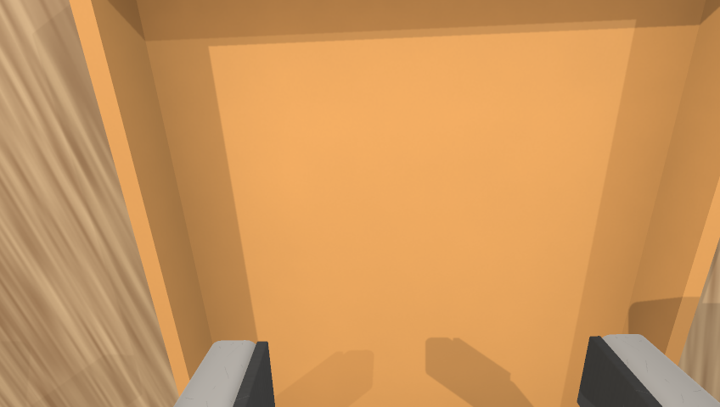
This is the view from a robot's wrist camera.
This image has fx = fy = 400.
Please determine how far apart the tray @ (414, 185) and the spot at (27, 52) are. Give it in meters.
About 0.124 meters.
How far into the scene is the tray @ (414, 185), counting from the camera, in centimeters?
Looks like 13.1 centimeters.
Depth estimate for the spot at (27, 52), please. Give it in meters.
It's roughly 0.121 meters from the lens.
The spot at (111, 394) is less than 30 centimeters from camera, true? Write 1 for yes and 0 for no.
1
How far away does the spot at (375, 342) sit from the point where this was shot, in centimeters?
The camera is 15.6 centimeters from the spot at (375, 342).
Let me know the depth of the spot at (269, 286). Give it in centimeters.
The spot at (269, 286) sits about 14.7 centimeters away.
